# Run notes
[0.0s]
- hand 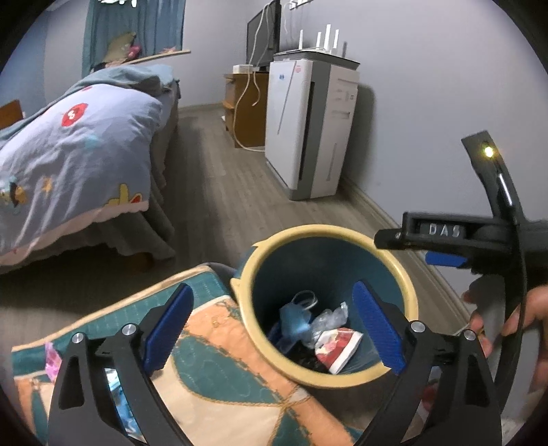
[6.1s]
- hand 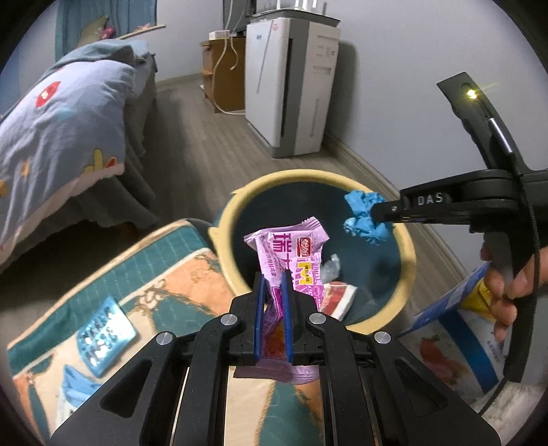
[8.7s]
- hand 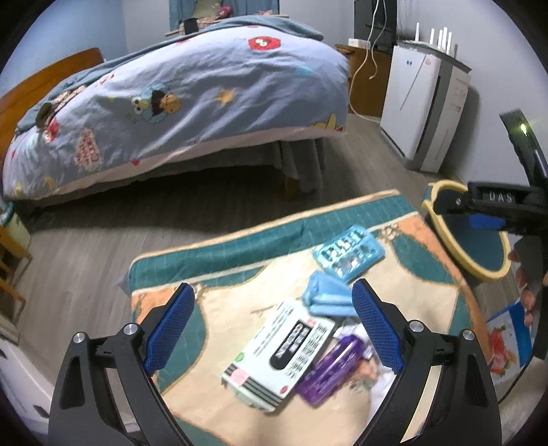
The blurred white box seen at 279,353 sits 200 millimetres from the camera.
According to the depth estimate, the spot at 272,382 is 178 millimetres from the camera.
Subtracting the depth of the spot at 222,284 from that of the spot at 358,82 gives 768 millimetres.
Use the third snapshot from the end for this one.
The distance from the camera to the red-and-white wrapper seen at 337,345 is 360 millimetres.
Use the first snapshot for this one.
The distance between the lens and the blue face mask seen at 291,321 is 386 millimetres.
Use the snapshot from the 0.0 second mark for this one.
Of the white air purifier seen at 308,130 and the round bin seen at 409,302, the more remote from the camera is the white air purifier.
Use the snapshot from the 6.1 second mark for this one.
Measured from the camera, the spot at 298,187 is 337 millimetres away.
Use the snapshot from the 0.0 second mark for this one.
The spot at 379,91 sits 590 millimetres from the camera.
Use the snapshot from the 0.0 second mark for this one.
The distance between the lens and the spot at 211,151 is 1248 millimetres.
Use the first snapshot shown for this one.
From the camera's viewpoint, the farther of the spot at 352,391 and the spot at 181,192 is the spot at 181,192.
